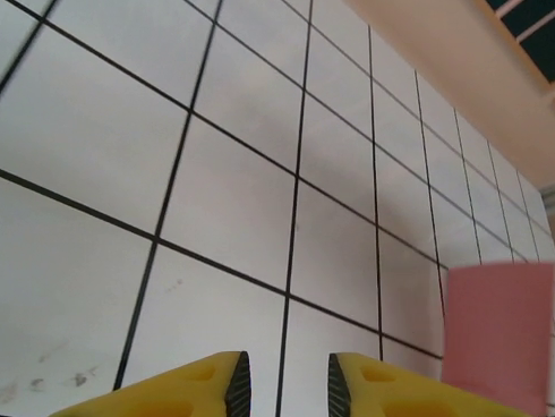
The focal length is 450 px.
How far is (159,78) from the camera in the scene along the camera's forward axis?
0.298 meters

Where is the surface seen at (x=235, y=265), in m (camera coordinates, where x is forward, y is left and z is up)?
(0.282, 0.027, -0.036)

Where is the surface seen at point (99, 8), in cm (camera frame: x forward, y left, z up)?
(28.5, 11.4, 12.8)

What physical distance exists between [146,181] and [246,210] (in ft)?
0.239

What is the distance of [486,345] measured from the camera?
334mm

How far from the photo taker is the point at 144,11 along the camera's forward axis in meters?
0.311

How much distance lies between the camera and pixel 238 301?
0.273 meters

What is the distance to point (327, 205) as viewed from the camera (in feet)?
1.211

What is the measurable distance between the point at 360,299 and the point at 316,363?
2.94 inches

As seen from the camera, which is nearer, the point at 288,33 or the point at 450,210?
the point at 288,33

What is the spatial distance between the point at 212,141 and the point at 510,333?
0.838ft

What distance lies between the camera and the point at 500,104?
70.0 centimetres

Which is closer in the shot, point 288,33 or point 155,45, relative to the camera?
point 155,45

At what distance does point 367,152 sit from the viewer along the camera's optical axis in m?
0.446

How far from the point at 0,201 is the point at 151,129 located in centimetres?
9.9

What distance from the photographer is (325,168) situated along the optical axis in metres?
0.388

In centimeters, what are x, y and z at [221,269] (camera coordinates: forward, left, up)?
(27.4, 3.4, -3.7)

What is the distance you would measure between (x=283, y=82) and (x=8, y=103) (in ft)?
0.747

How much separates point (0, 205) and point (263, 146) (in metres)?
0.186

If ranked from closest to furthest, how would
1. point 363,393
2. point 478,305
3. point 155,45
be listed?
point 363,393
point 155,45
point 478,305

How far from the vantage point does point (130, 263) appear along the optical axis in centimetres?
23.6

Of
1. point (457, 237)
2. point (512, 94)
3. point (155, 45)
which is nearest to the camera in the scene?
point (155, 45)

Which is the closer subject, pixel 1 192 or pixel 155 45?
pixel 1 192
